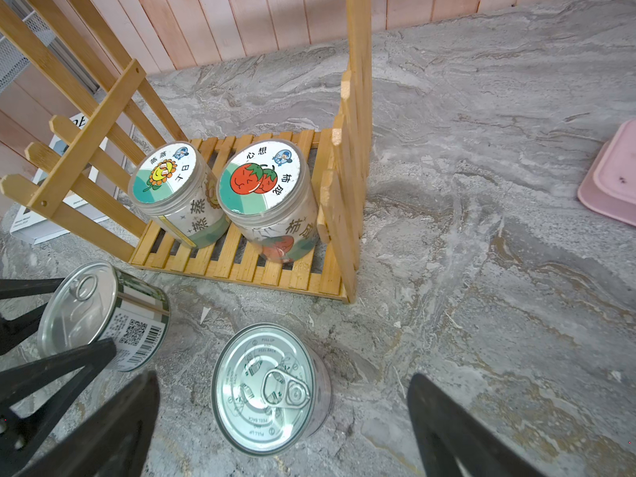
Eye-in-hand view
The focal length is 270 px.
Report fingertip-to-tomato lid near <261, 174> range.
6.7 inches

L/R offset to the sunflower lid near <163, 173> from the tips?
Left by 4.9 inches

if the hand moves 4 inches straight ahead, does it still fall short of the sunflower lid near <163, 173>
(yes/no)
Yes

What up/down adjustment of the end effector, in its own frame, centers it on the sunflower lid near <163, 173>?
Up by 0.7 inches

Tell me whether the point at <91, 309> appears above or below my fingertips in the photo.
Above

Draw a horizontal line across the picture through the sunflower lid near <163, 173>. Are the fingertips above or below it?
Below

